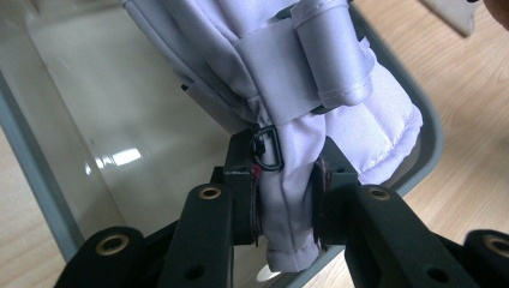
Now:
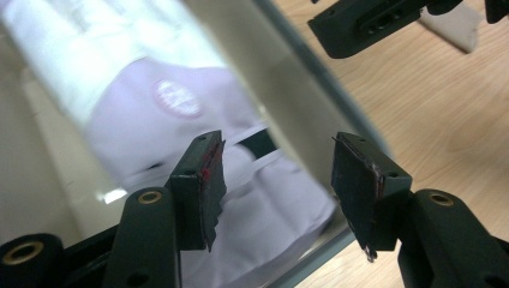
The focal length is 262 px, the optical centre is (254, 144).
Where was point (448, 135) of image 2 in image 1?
[451, 111]
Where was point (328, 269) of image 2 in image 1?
hidden
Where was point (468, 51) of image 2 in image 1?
[467, 34]
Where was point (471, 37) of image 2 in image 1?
[469, 22]
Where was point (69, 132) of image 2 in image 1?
[85, 87]
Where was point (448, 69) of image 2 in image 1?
[450, 50]
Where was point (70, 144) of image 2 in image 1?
[88, 100]
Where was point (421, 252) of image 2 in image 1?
on the gripper
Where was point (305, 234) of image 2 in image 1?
hidden
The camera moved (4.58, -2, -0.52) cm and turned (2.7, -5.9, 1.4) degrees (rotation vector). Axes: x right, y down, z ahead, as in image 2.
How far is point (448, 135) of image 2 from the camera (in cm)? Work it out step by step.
Same point in image 1: (451, 111)
Lens distortion: small
Corrected for the turn = (451, 111) rotated by (-2.7, 5.9, -1.4) degrees = (495, 116)
Shift in x = 495 - 448 = 47 px
Pixels from centre = 495 - 254 = 241 px
Depth = (focal length * move right - pixels from centre * move ahead) / shift = (262 * 4.58 - 241 * (-0.52)) / 47 = (1199.96 - (-125.32)) / 47 = 1325.28 / 47 = 28.2 cm
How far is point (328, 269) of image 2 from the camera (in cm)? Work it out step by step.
Same point in image 1: hidden, so can't triangulate
Depth by eye: about 20.3 cm
